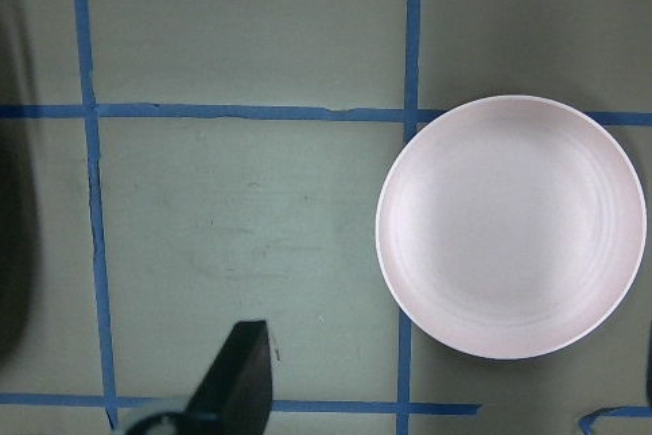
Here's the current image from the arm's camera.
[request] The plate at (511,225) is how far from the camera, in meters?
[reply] 0.482 m
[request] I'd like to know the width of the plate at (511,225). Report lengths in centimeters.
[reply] 19.6 cm
